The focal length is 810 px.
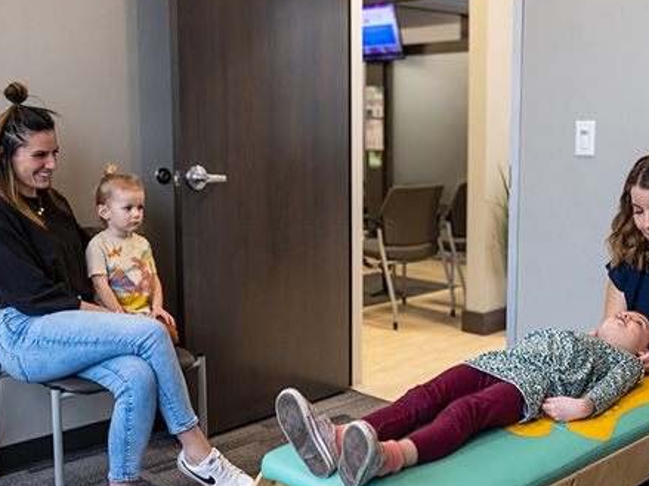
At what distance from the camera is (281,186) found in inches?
128

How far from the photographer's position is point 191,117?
289cm

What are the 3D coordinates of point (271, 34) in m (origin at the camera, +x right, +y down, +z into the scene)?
(-0.21, -0.81, 3.15)

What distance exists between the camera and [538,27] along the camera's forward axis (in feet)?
8.80

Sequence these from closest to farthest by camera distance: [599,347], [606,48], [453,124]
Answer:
[599,347] < [606,48] < [453,124]

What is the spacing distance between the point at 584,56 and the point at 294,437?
163 cm

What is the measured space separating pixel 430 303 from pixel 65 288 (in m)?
3.35

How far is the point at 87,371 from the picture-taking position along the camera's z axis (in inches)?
94.5

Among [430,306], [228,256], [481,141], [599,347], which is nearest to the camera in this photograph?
[599,347]

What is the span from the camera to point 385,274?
194 inches

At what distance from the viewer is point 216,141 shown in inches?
118

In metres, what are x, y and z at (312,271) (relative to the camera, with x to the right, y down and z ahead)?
(-0.05, 0.12, 3.41)

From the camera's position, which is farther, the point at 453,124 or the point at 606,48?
the point at 453,124

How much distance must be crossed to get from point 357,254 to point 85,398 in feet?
4.28

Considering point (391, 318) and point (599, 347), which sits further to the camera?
point (391, 318)

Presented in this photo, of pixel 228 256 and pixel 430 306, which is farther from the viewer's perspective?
pixel 430 306

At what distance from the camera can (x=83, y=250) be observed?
2.64m

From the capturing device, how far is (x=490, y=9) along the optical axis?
4418 mm

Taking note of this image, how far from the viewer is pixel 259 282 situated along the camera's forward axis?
321 cm

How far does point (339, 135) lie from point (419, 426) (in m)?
1.85

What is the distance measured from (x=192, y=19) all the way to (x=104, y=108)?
451 mm

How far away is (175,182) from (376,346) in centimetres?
184

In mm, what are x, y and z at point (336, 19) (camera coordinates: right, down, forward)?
(50, -943, 3396)
